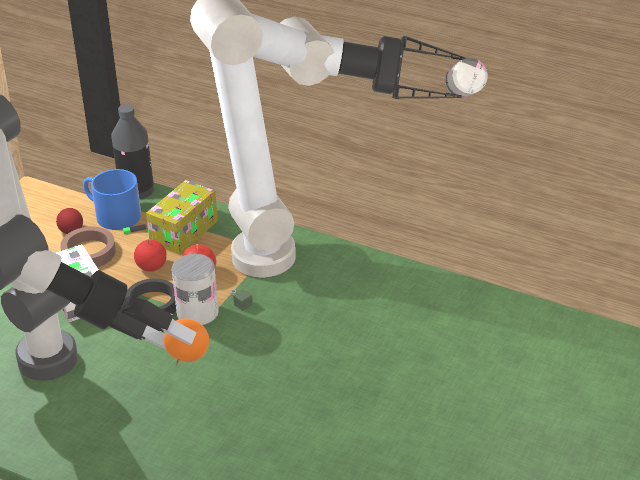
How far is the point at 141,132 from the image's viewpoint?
2.68 metres

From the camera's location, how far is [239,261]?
254.2 centimetres

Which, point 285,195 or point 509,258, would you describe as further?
point 285,195

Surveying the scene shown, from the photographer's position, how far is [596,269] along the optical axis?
3.87 meters

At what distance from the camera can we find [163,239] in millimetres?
2609

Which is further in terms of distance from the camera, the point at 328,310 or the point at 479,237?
the point at 479,237

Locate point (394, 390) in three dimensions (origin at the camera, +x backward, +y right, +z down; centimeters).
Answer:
(-230.2, 12.3, 24.9)

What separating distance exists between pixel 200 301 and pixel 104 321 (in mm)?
411

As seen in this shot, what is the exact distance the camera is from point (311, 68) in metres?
2.49

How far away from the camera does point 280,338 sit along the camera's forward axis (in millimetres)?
2413

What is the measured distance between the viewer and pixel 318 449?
2.20 m

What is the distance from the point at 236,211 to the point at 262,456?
0.51 meters

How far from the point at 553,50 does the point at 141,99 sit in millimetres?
1434

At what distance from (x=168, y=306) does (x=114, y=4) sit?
2966 mm

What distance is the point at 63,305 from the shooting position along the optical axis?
2303 mm

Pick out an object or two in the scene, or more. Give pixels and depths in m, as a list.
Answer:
- box [182,216]: 2.582 m
- mug [114,198]: 2.631 m

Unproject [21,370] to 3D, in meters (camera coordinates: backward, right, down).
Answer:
(-2.349, -0.504, 0.220)
